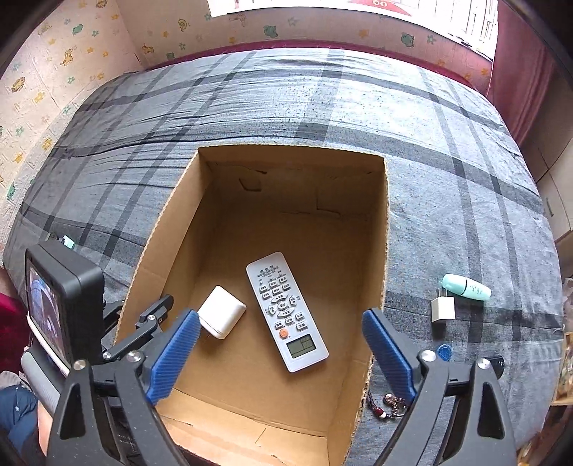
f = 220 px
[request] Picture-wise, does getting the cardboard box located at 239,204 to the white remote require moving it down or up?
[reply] down
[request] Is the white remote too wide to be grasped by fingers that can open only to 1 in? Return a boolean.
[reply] true
